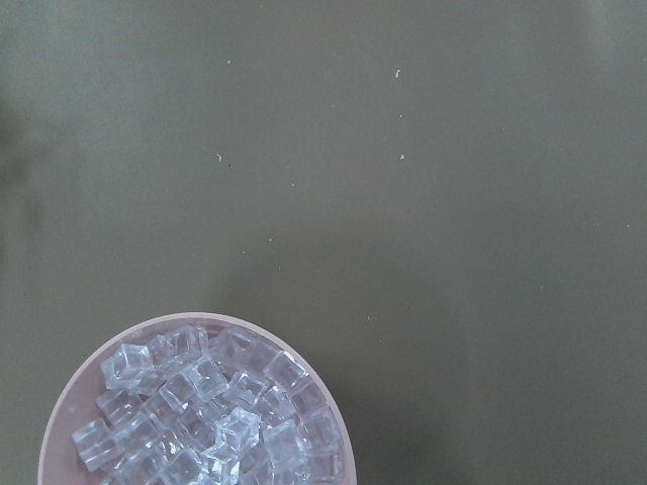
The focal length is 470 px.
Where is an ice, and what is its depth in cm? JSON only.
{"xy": [117, 404], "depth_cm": 31.9}
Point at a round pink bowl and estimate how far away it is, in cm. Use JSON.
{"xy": [62, 467], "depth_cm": 30.2}
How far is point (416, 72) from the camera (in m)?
0.39
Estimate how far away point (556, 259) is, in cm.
35.6
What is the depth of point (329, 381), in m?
0.37
